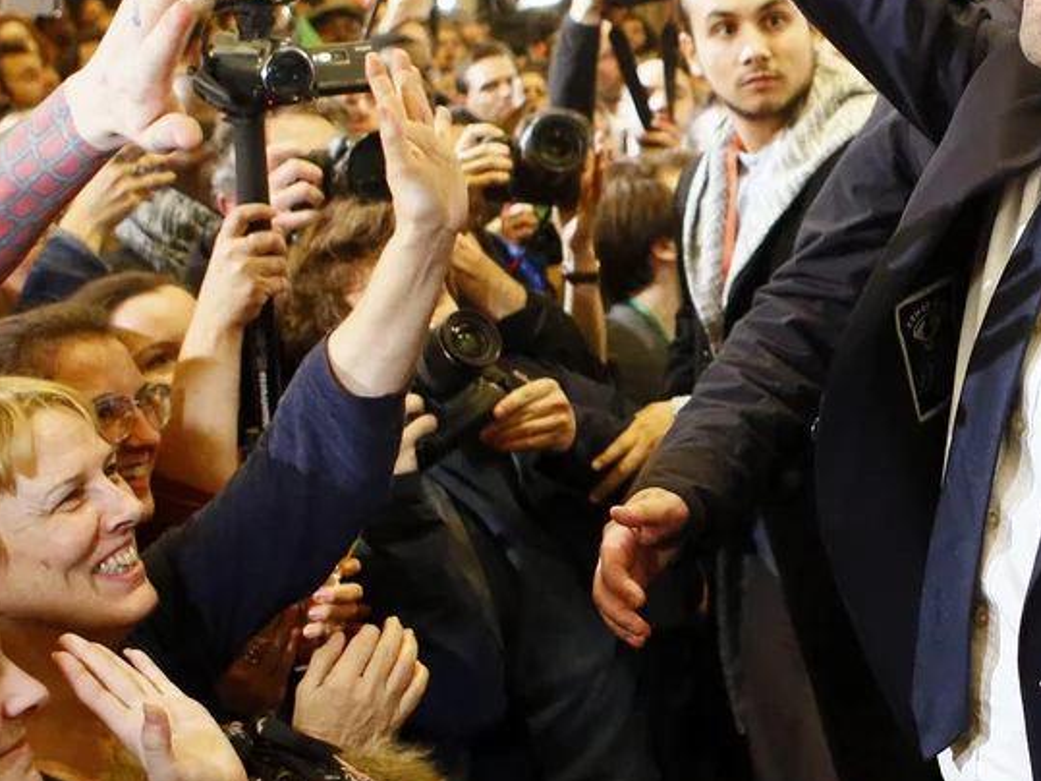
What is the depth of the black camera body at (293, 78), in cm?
193.8
